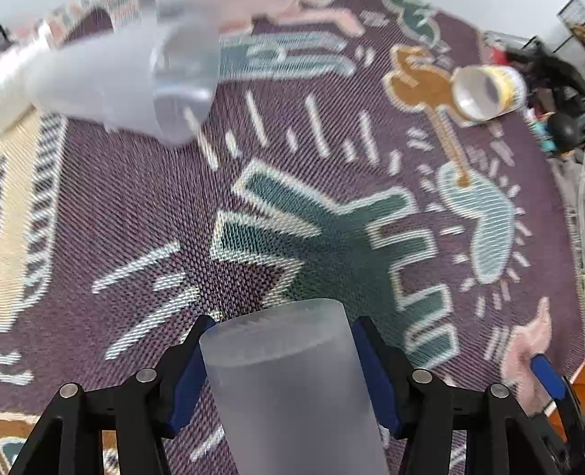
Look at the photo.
true distance the spot at (195, 290) to the spot at (494, 291):
247 millimeters
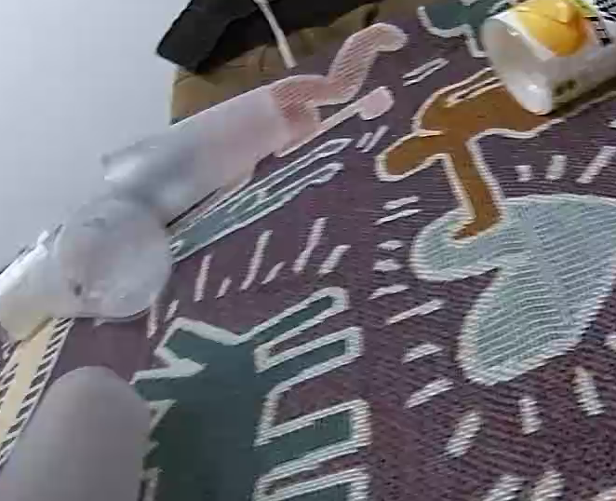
true distance the spot at (454, 240) to the spot at (412, 473):
122 millimeters
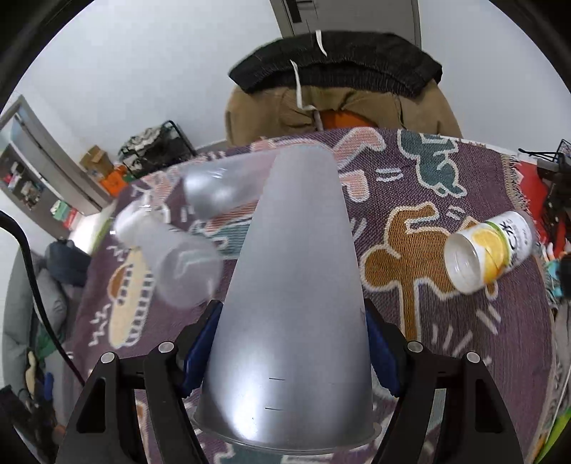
true distance the spot at (307, 232) to the spot at (388, 153):
241 millimeters
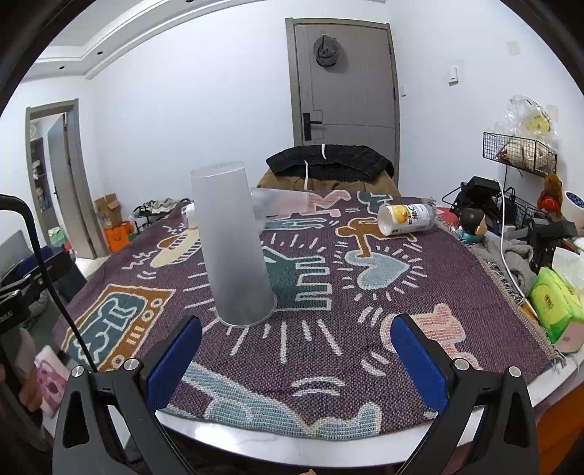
true distance the spot at (388, 145) to the spot at (384, 174):
1204 millimeters
